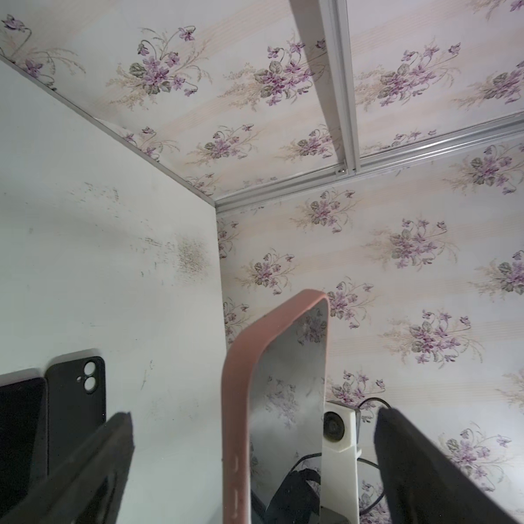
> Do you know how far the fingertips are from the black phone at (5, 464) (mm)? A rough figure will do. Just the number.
339
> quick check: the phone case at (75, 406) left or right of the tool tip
left
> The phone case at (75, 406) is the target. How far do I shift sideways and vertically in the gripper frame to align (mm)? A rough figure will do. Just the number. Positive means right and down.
-224, 227
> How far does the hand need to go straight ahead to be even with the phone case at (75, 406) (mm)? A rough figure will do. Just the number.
183
